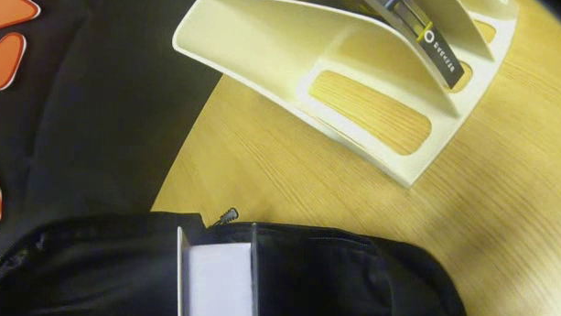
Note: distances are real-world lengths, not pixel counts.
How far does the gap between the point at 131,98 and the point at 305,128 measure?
344 mm

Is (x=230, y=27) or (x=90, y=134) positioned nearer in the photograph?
(x=230, y=27)

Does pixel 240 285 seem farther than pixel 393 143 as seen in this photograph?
No

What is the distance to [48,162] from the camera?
446 millimetres

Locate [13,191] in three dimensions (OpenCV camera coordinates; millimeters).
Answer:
(-532, 36, 412)

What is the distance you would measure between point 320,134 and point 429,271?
0.206 meters

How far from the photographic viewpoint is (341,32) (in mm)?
354

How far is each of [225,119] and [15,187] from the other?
0.455 metres

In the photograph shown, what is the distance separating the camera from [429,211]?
21.5 centimetres

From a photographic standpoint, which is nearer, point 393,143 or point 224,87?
point 393,143

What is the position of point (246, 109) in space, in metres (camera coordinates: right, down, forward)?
(-0.052, -0.093, 0.485)

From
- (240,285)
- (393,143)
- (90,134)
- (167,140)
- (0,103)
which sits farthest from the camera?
(167,140)

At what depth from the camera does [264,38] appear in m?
0.333

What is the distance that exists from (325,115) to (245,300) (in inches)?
10.58

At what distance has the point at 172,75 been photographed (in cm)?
52.8

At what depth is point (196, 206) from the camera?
0.511 metres

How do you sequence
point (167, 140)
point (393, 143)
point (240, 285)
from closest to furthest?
point (240, 285)
point (393, 143)
point (167, 140)

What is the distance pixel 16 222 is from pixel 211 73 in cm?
57.1

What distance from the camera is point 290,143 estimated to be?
373mm

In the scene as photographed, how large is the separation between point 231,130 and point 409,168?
32.5cm

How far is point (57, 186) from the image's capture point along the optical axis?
483mm

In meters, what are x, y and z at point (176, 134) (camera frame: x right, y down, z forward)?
(-0.222, -0.066, 0.614)

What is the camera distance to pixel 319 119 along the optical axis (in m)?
0.345
